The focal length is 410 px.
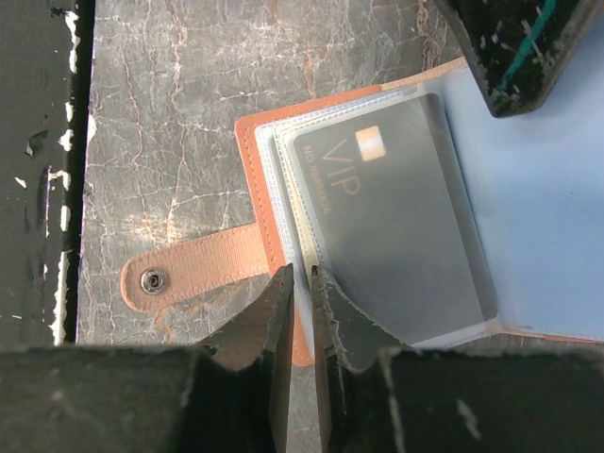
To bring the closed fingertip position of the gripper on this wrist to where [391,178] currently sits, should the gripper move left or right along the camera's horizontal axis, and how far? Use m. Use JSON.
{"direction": "right", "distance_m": 0.032}

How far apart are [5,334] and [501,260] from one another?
218mm

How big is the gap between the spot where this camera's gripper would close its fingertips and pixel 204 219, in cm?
5.2

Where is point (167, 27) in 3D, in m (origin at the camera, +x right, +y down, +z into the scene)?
(-0.055, -0.081, 0.166)

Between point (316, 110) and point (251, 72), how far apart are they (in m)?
0.03

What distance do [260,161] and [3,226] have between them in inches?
4.87

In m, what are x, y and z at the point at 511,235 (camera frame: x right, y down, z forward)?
(0.072, 0.003, 0.140)

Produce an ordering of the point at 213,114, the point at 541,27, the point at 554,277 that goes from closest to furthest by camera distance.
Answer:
the point at 541,27 → the point at 554,277 → the point at 213,114

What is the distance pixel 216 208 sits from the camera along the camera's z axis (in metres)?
0.17

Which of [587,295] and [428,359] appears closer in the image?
[428,359]

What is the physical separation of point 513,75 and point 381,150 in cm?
5.2

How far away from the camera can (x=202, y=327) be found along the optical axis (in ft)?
0.59

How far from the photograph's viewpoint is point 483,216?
146 millimetres

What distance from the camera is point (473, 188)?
0.479ft

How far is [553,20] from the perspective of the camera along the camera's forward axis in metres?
0.09

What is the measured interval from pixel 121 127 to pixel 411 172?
120 mm

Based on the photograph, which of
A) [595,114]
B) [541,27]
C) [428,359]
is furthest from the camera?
[595,114]

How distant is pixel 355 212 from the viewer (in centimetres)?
14.8

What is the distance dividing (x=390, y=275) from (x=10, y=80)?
7.04 inches

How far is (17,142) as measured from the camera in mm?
178

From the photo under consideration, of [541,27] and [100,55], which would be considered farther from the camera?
[100,55]

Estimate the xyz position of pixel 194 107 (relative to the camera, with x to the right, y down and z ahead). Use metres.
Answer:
(-0.044, -0.049, 0.168)

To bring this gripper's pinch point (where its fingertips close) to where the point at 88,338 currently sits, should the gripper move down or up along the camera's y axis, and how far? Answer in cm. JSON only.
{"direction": "down", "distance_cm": 3.4}

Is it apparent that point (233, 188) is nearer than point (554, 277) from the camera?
No

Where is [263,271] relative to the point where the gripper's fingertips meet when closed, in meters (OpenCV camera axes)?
(-0.016, 0.002, 0.022)

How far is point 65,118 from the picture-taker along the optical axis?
175 mm

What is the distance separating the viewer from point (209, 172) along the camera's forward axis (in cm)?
17.0
